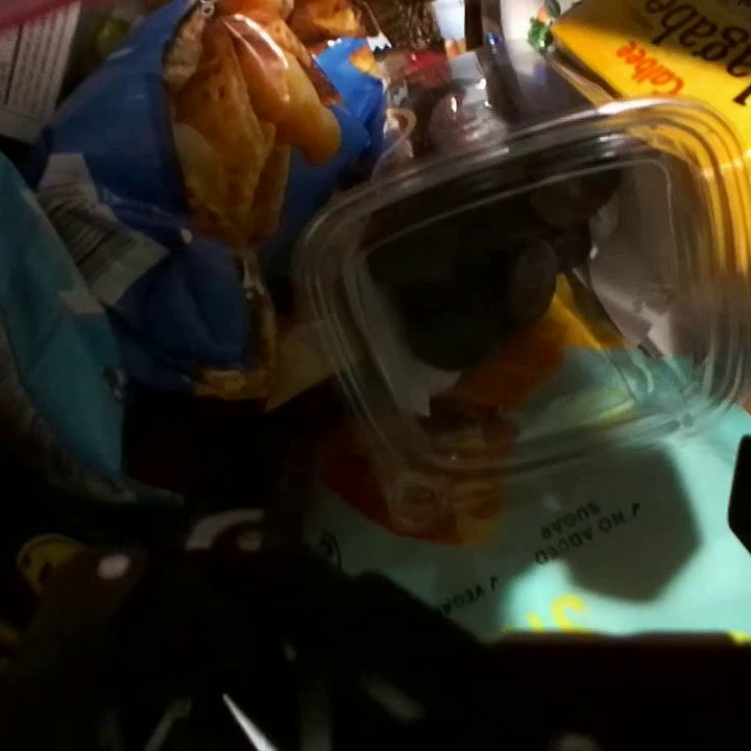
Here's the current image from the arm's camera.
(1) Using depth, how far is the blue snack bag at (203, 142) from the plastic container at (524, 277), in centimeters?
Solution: about 11.5 cm
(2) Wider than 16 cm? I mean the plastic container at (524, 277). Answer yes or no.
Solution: no
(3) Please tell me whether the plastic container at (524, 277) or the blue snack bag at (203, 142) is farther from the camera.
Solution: the plastic container
